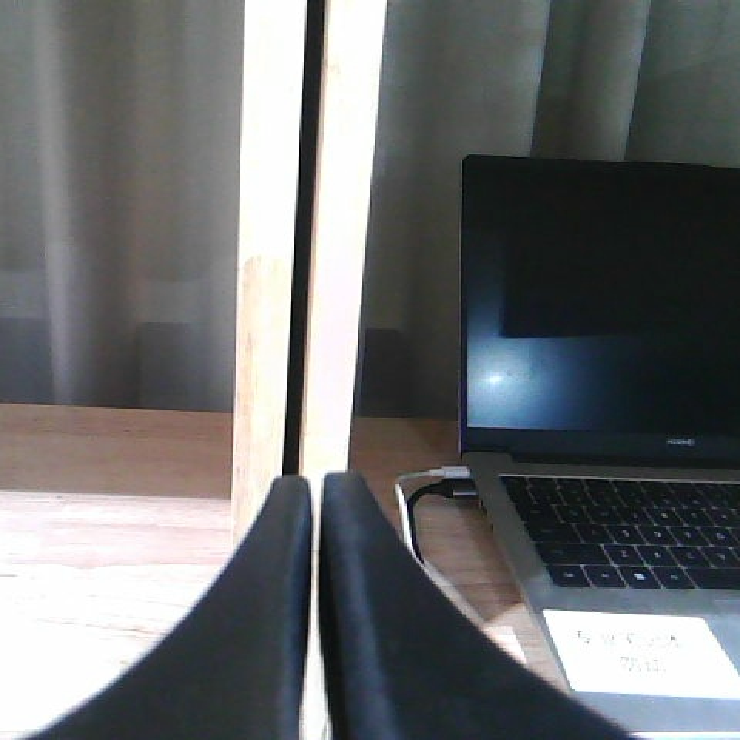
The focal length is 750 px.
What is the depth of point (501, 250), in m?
0.52
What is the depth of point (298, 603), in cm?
8.5
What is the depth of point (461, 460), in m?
0.52
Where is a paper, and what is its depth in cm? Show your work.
Pixel: (612, 654)
Edge pixels: (556, 650), (727, 659)
Apparent size = √((727 - 556)² + (659 - 650)²) = 171 px
Physical size ≈ 8.0 cm
Depth = focal length · physical size / apparent size = 750 · 8.0 / 171 = 35.1 cm
